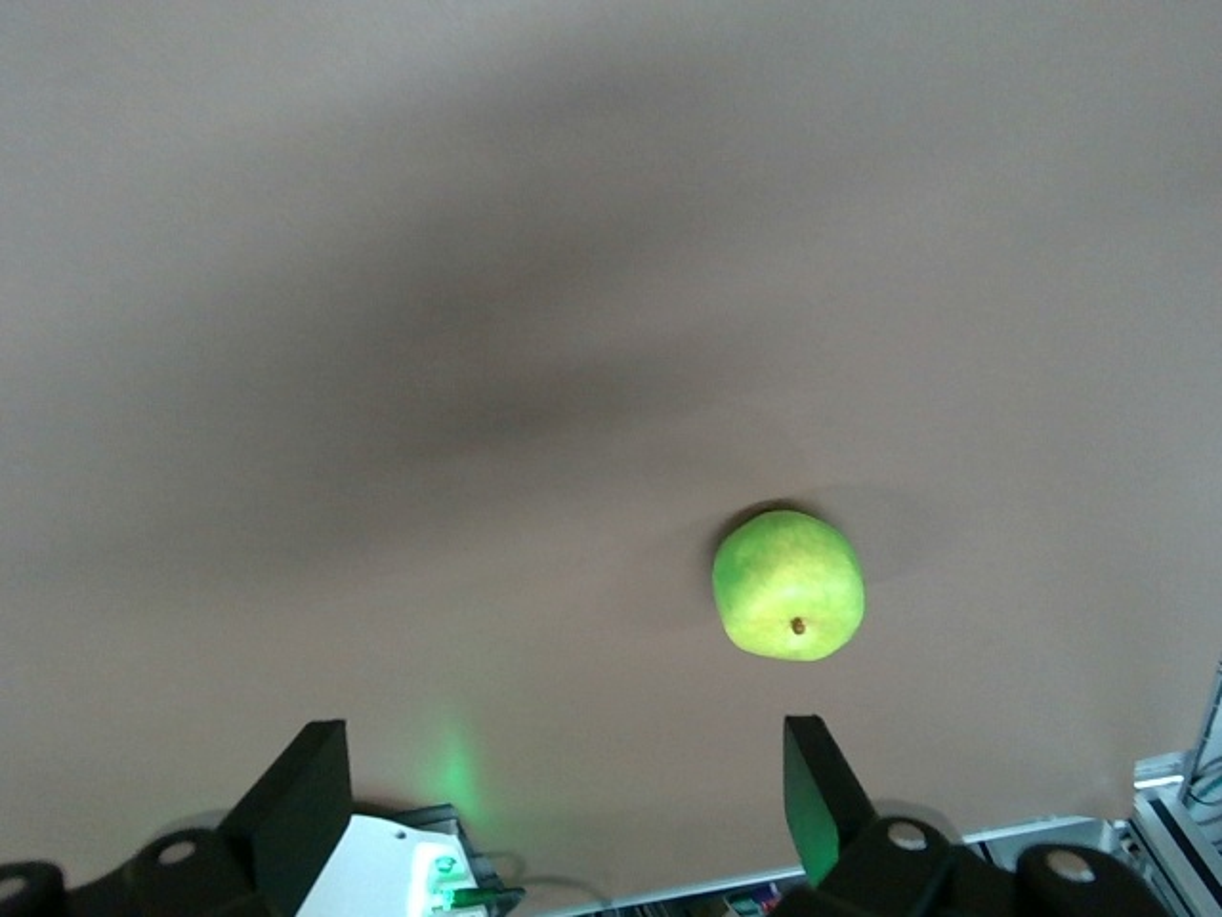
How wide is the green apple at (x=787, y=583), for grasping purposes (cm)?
7.8 centimeters

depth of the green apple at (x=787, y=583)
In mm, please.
374 millimeters

